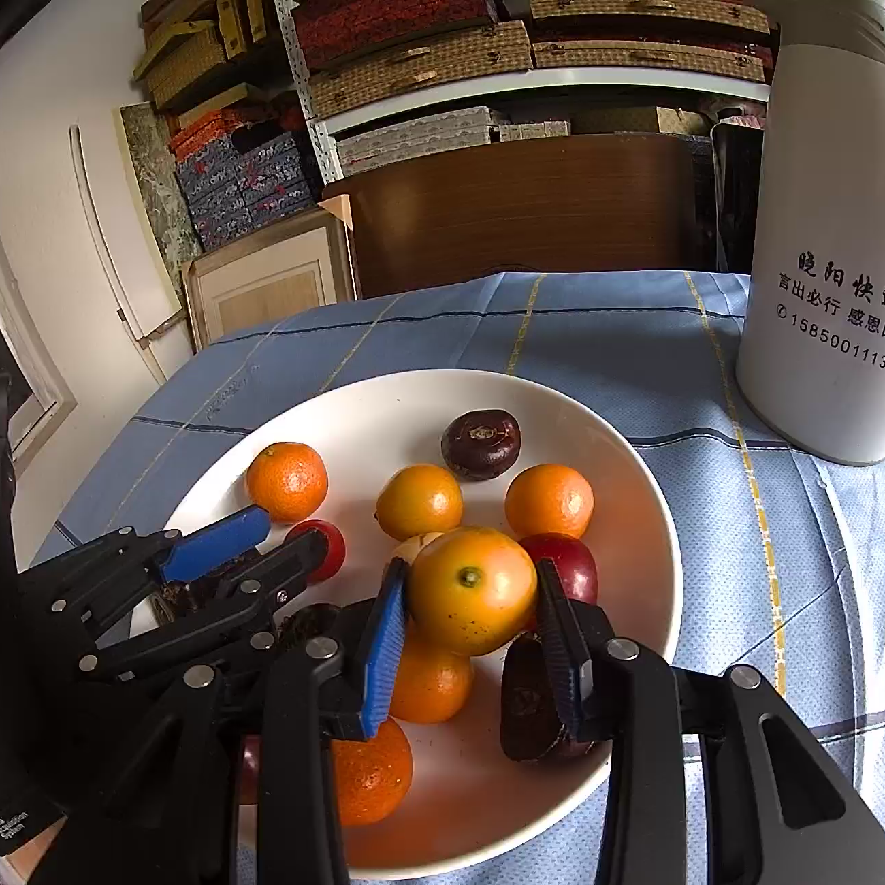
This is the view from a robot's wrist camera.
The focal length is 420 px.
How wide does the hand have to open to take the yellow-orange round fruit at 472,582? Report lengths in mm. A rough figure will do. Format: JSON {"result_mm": 33}
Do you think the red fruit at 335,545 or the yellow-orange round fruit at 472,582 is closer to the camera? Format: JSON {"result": "yellow-orange round fruit"}
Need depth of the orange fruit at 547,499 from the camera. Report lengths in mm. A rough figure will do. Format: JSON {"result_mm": 161}
